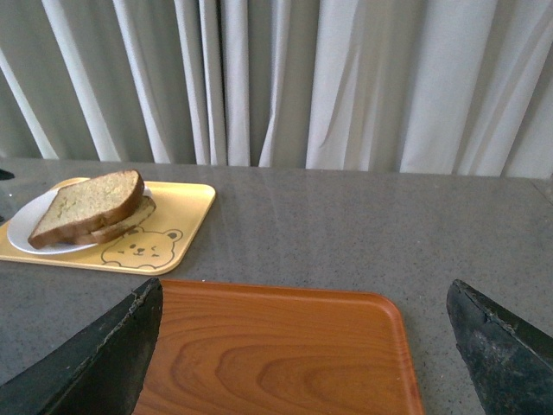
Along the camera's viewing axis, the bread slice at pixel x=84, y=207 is 48.0 centimetres out.
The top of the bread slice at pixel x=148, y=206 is 4.7 centimetres above the table.
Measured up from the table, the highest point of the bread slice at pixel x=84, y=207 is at 7.6 centimetres.
